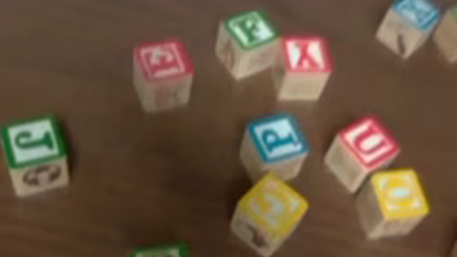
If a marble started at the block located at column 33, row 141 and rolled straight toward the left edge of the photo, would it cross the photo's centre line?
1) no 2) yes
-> 1) no
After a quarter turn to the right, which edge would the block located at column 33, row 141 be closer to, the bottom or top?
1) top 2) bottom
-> 1) top
